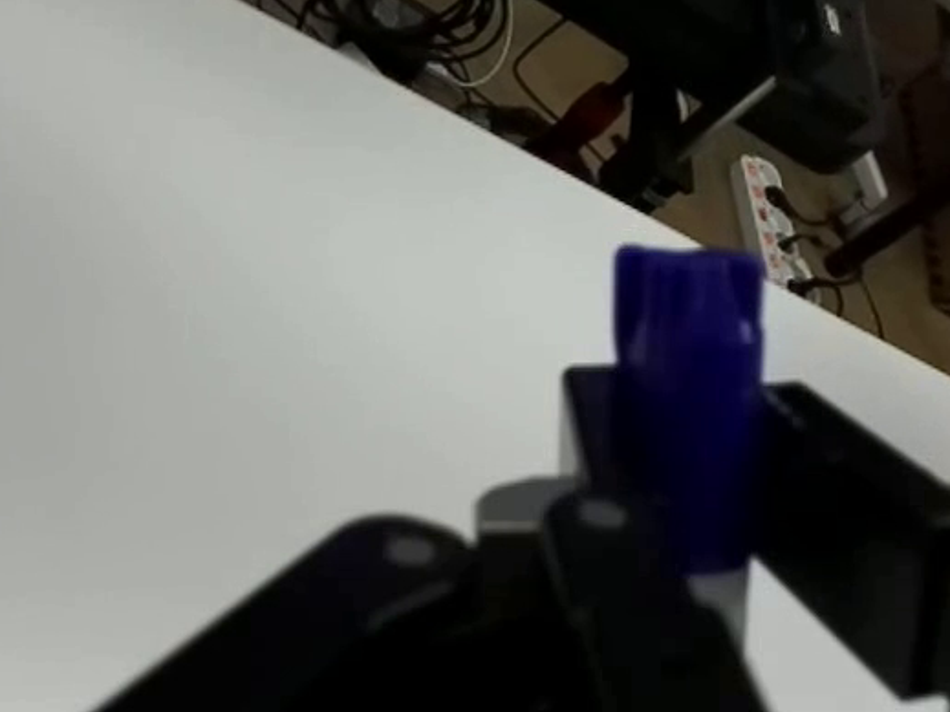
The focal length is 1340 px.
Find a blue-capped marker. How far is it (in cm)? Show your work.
Position in the image: (687, 288)
Edges: (621, 442), (754, 446)
Size in the image = √((754 - 621)² + (446 - 442)²) = 133 px
True size ≈ 1.7 cm
Depth = focal length × true size / size in the image = 1340 × 1.7 / 133 = 17.1 cm
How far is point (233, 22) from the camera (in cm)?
47.0
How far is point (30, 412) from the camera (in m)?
0.350
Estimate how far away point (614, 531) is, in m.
0.126
